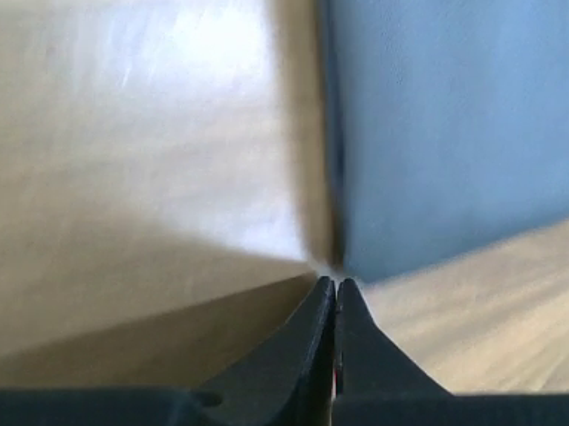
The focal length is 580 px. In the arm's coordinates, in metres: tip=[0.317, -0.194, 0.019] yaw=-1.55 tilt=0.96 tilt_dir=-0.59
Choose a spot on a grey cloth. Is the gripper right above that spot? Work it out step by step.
Grey cloth: at (531, 9)
Spot straight below the gripper: (322, 287)
Gap right in the picture ≈ 0.078 m
Gap up in the picture ≈ 0.079 m
Picture right, in the arm's axes = (cos(yaw), sin(yaw)) = (cos(-1.55), sin(-1.55)) = (0.021, -1.000)
Picture up, in the arm's axes = (-sin(yaw), cos(yaw)) = (1.000, 0.021)
Move = gap right × picture right + gap up × picture up = 0.078 × (0.021, -1.000) + 0.079 × (1.000, 0.021) = (0.081, -0.076) m
Goal = tip + move = (0.317, -0.194) + (0.081, -0.076) = (0.398, -0.270) m
Distance to move = √(0.081² + (-0.076)²) = 0.111 m
Lined up (within 0.02 m)? 0.111 ≥ 0.02, so no
